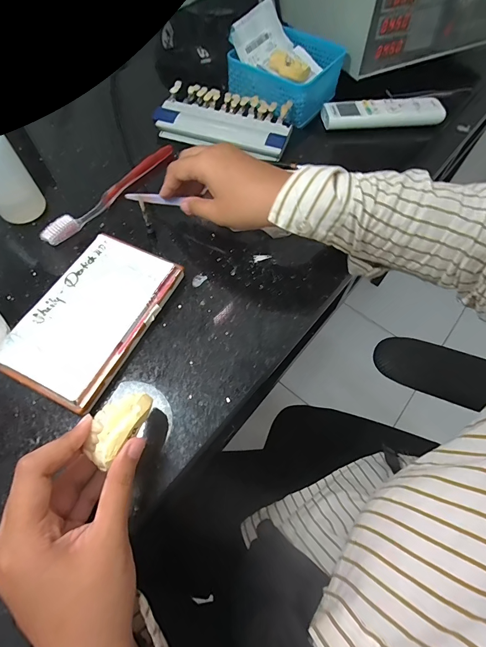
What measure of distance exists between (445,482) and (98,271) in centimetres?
30.9

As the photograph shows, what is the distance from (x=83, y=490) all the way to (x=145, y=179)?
0.326m

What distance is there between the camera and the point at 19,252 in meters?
0.331

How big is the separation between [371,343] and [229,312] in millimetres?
1027

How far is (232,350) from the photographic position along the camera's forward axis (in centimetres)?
28.9

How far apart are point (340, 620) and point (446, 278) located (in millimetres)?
264

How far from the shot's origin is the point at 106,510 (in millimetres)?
188

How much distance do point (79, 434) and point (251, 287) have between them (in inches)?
7.61

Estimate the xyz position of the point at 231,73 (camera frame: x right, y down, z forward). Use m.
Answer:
(-0.016, -0.348, 0.455)

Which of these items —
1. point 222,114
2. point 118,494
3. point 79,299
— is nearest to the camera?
point 118,494

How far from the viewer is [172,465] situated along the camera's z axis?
244 millimetres

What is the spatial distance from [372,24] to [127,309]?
502 millimetres

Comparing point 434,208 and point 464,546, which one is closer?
point 464,546

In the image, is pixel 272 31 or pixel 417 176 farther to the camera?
pixel 272 31

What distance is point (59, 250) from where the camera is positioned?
341mm

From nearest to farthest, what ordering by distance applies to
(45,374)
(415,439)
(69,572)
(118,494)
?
1. (69,572)
2. (118,494)
3. (45,374)
4. (415,439)

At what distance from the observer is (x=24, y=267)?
32.3 centimetres

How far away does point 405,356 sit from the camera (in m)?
0.428

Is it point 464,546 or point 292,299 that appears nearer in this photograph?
point 464,546

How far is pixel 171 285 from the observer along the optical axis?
0.306 meters

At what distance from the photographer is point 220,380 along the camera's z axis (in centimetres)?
27.6

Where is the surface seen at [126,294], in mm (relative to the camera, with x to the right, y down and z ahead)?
(-104, -26, 291)

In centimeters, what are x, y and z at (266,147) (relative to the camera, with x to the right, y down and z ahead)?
(2.8, -21.2, 39.5)
